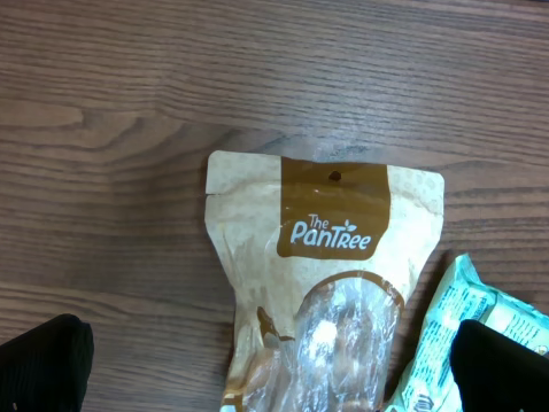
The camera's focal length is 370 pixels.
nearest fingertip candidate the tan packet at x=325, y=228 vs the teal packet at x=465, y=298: The tan packet.
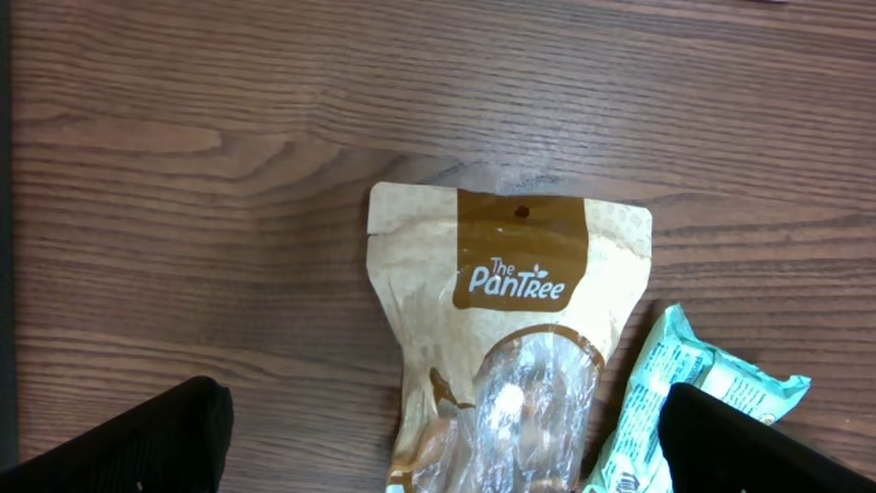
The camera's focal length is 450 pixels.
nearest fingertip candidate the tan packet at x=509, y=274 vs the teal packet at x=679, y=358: The tan packet.
